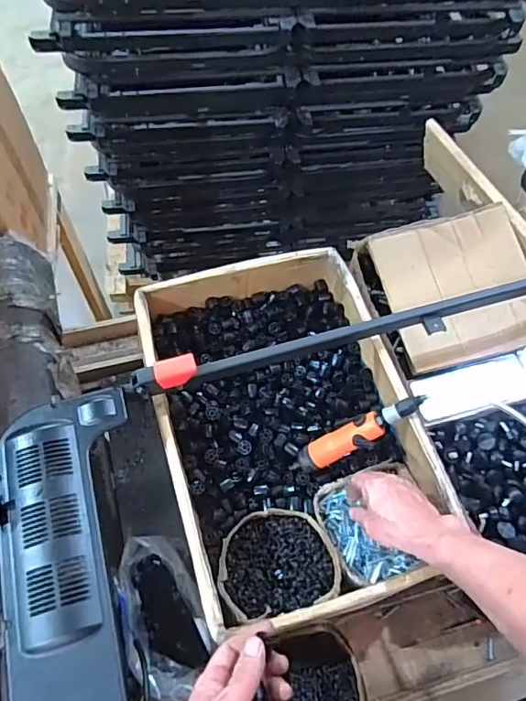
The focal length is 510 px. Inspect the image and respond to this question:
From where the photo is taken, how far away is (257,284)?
89.6 cm

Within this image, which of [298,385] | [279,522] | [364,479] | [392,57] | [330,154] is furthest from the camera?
[330,154]

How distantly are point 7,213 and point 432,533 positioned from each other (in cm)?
83.7

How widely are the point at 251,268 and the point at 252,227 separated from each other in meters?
0.956

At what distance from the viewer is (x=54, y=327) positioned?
2.675ft

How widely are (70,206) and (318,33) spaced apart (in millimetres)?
1341

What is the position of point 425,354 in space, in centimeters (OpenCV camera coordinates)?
(27.3, 0.7, 86.1)

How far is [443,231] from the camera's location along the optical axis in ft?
3.067

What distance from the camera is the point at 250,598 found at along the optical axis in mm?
700

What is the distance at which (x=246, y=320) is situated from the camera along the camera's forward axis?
882mm

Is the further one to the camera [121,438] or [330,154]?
[330,154]

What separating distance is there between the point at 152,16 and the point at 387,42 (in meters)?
0.537

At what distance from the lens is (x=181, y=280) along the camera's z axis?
83.7 centimetres

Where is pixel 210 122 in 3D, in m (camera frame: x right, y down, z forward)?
(-0.139, -0.604, 1.356)

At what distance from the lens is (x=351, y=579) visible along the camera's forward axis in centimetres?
70.5

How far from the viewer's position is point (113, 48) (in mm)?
1088

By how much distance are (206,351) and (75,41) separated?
0.728 metres

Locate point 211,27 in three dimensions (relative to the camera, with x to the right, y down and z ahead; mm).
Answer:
(-112, -699, 1112)

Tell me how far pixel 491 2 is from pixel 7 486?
4.545ft

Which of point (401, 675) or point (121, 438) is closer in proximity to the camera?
point (401, 675)

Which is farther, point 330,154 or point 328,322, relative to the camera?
point 330,154

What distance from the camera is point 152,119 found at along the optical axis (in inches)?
50.79

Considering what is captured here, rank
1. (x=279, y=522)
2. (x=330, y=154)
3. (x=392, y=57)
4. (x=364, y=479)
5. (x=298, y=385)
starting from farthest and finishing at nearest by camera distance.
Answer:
1. (x=330, y=154)
2. (x=392, y=57)
3. (x=298, y=385)
4. (x=279, y=522)
5. (x=364, y=479)
